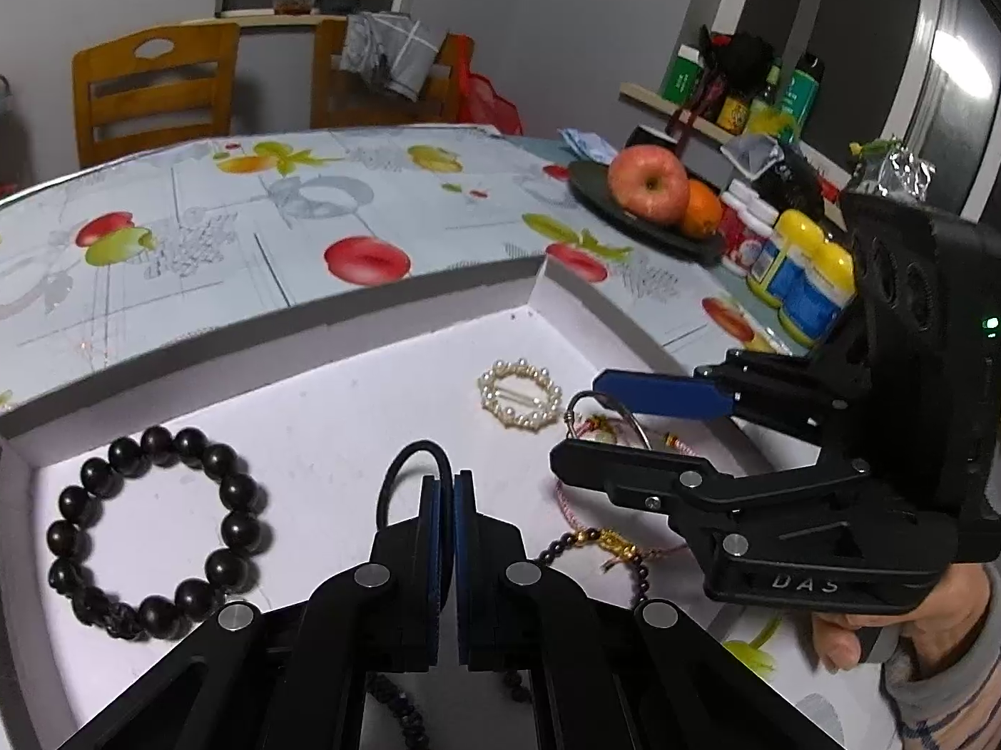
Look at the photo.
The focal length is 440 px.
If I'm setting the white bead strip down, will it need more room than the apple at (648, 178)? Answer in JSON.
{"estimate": "no"}
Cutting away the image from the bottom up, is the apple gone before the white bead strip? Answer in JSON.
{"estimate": "no"}
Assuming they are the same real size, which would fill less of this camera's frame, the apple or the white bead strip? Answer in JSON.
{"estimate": "the apple"}
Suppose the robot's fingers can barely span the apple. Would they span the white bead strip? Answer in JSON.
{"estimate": "yes"}
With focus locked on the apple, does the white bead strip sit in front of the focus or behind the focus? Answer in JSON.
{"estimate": "in front of the focus"}
